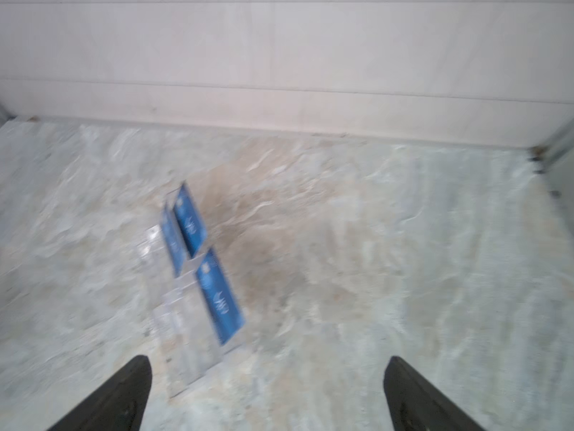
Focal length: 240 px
Operator: the depth at the spot at pixel 436,156 (millimeters)? Roughly is fine.
Robot: Maybe 496 mm.
Operator: Does the camera see the spot at pixel 530,202 at a greater distance than the spot at pixel 192,348? (Y/N)
Robot: Y
Operator: Estimate the camera's range to the spot at pixel 516,304. In millimeters, please. Roughly is fine.
Robot: Roughly 351 mm.
Operator: Work out how far the spot at pixel 491,261 is from the camera's viewpoint. In millimeters, please. Roughly is fine.
Robot: Around 383 mm.
Operator: How far does the camera sit from the spot at pixel 328,401 (millimeters)? Roughly is fine.
Robot: Estimated at 275 mm.
Operator: what depth is the spot at pixel 542,298 at
In millimeters, please. Roughly is fine.
Robot: I'd say 357 mm.
